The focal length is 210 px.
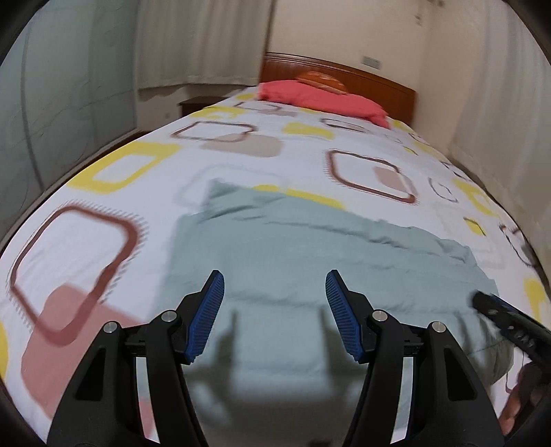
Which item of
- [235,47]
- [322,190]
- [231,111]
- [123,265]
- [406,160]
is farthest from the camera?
[235,47]

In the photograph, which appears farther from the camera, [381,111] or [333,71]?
[333,71]

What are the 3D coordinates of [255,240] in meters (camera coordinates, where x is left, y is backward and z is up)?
(0.021, -0.225, -0.019)

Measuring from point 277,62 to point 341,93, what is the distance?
66.7 centimetres

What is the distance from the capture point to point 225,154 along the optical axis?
1.509ft

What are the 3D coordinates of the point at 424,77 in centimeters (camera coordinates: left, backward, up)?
(-128.7, -117.4, 126.1)

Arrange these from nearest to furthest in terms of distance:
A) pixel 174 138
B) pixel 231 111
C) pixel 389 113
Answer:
pixel 174 138 < pixel 231 111 < pixel 389 113

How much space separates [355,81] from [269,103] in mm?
891

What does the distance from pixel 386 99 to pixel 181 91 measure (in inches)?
74.43

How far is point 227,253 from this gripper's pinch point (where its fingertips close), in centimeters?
9.3

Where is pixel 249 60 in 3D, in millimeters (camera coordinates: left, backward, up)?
(215, -1358, 1326)

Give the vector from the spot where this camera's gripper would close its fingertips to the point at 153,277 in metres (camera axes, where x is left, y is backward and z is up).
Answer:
(0.136, -0.072, -0.026)

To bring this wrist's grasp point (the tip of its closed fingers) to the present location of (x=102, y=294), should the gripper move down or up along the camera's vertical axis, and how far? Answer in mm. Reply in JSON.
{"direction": "down", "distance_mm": 45}

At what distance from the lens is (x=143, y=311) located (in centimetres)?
17.0

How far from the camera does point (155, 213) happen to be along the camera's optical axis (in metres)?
0.279

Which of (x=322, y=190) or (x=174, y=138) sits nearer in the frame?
(x=322, y=190)

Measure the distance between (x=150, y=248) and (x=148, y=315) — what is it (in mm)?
91

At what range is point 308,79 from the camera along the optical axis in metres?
1.191

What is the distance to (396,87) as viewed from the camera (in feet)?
4.448

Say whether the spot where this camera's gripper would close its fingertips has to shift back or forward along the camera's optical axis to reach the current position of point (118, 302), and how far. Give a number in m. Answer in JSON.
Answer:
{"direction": "forward", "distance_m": 0.038}

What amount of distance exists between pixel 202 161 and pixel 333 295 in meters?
0.404

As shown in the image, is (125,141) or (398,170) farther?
(125,141)

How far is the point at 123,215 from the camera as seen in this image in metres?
0.264

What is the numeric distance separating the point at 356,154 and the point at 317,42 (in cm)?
146.8

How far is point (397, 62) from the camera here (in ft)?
4.048

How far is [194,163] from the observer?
408 mm

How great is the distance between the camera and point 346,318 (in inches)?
3.12
